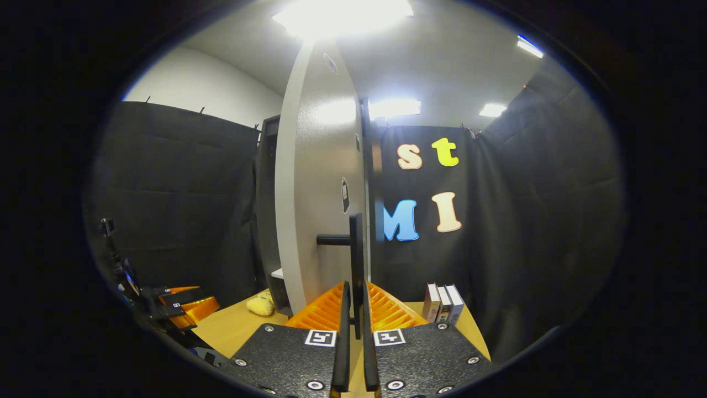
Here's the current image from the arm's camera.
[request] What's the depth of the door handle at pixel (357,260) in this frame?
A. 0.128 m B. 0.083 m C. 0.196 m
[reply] A.
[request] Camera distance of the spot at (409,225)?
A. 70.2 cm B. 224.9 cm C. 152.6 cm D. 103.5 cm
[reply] D.
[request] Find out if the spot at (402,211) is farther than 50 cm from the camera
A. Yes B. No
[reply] A.
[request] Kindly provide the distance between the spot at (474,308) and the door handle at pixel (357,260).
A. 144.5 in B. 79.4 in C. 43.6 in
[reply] C.
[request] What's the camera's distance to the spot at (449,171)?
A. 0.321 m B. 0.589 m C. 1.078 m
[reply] C.
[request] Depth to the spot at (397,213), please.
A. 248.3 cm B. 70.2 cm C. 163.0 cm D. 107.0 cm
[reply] D.
